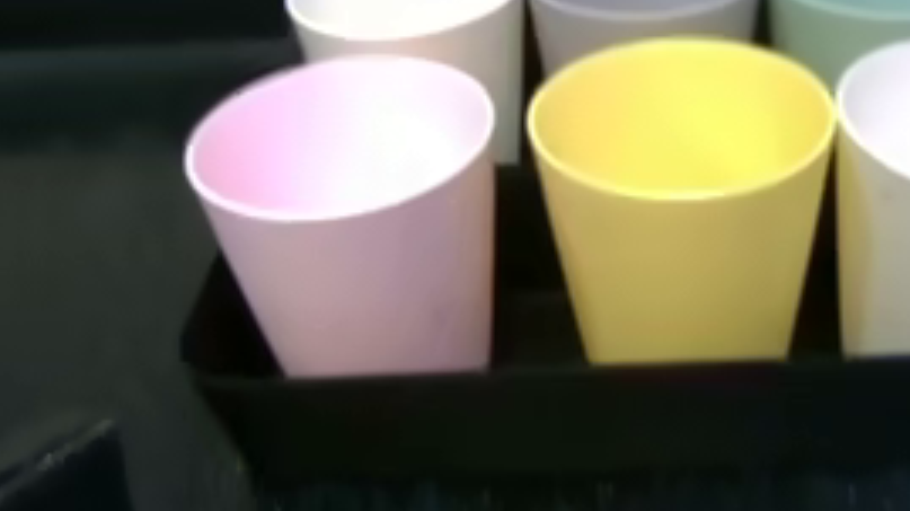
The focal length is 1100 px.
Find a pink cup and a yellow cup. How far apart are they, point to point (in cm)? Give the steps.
Pink cup: pixel (339, 170), depth ≈ 29.0 cm
Yellow cup: pixel (678, 126), depth ≈ 30.5 cm
Offset across the image ≈ 9.1 cm
Depth offset = 30.5 - 29.0 = 1.5 cm
Straight-line distance = √(offset across the image² + depth offset²) = √(9.1² + 1.5²) = 9.2 cm
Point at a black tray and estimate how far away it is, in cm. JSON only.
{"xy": [553, 414], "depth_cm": 27.0}
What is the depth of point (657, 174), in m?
0.311
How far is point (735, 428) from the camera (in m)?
0.273
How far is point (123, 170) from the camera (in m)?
0.427
